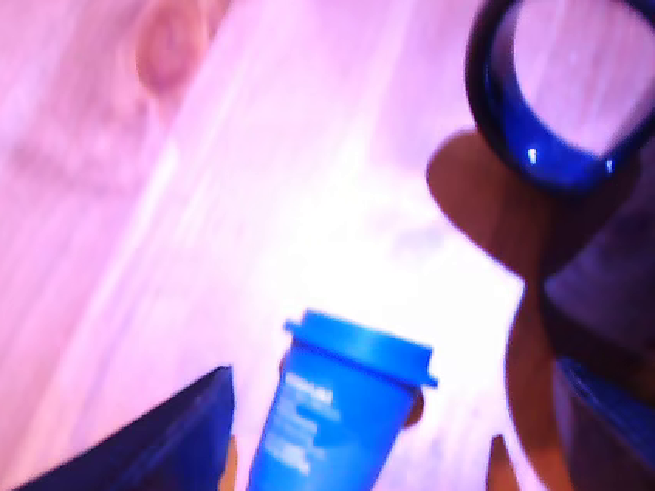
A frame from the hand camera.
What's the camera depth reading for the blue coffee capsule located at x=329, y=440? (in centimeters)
Approximately 14.1 centimeters.
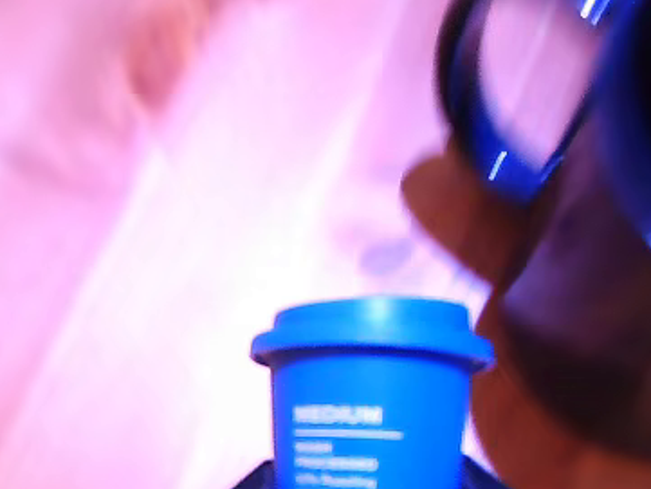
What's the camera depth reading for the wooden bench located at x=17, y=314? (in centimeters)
Approximately 21.8 centimeters.
